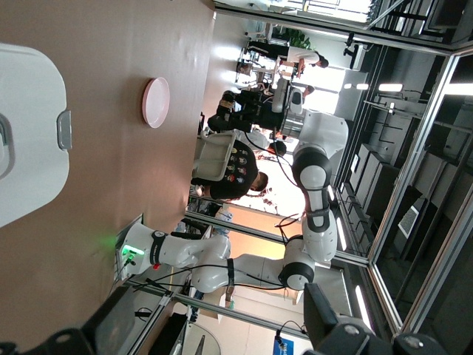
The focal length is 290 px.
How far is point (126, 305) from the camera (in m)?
0.14
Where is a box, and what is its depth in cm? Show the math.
Location: (29, 141)
Edges: (35, 49), (35, 209)
Apparent size = 209 - 49 = 160 px
Actual size: about 23.4 cm
Distance from the camera = focal length * actual size / apparent size = 290 * 23.4 / 160 = 42.4 cm
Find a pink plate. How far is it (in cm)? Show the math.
Location: (156, 102)
Edges: (155, 78), (155, 128)
Apparent size = 128 - 78 = 50 px
Actual size: about 18.4 cm
Distance from the camera = focal length * actual size / apparent size = 290 * 18.4 / 50 = 106.7 cm
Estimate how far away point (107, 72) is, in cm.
76.4
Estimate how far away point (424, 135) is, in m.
1.40
